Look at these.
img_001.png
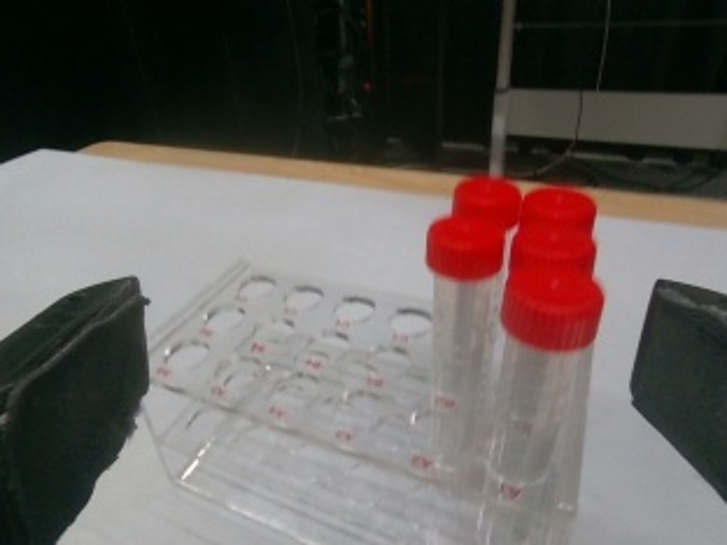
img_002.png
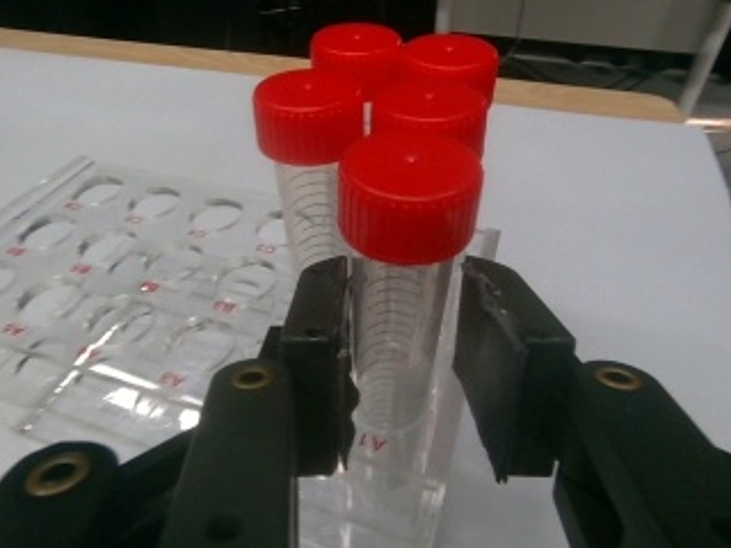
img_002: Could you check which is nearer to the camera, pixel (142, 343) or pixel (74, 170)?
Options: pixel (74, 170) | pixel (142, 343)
pixel (142, 343)

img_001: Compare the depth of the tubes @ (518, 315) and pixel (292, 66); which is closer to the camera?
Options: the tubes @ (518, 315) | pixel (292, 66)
the tubes @ (518, 315)

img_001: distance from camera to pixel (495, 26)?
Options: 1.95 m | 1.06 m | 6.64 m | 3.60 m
1.95 m

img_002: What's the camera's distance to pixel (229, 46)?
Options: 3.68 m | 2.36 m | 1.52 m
1.52 m

